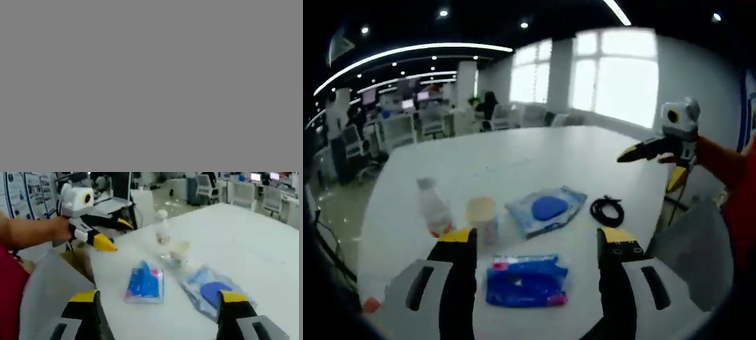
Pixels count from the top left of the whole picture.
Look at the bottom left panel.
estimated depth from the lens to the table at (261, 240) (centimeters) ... 47
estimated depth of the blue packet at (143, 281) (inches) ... 13
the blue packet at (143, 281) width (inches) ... 4
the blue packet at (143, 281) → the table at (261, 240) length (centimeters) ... 59
